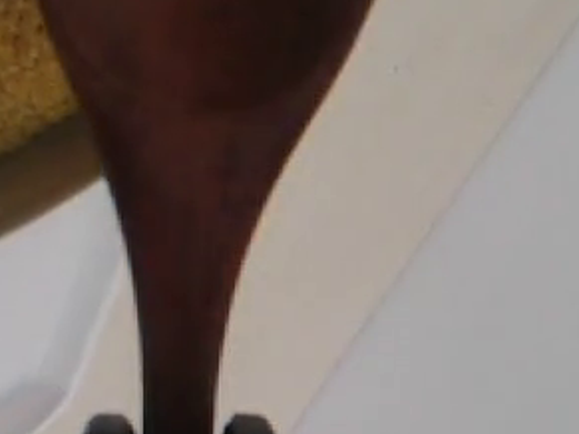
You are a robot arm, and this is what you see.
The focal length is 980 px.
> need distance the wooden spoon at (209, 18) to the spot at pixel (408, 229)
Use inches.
~21.1 in
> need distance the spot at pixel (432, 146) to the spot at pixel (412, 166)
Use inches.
~0.6 in
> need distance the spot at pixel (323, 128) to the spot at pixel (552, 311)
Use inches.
~10.4 in
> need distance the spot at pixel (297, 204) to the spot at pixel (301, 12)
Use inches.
~14.1 in
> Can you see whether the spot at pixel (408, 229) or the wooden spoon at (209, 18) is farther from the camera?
The spot at pixel (408, 229)
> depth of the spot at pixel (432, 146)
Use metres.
~0.542 m
